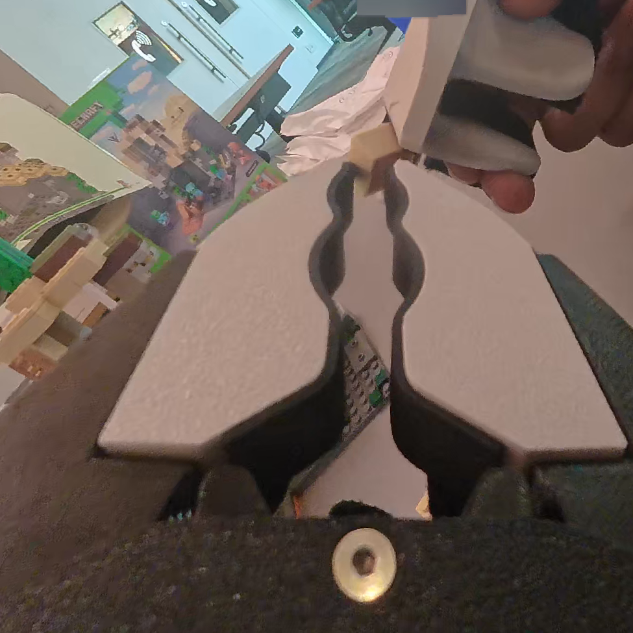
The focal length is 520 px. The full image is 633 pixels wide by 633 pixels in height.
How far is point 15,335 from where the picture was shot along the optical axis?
11.89 inches

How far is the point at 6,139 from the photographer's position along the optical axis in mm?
478

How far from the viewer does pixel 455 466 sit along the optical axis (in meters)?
0.074

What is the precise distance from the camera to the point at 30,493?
0.067 metres

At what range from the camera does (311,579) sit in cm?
5.5

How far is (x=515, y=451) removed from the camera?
0.066 m

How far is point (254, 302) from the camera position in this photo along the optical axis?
0.086m

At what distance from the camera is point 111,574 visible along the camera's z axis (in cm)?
5.7

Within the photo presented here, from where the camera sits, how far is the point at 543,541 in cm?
5.5
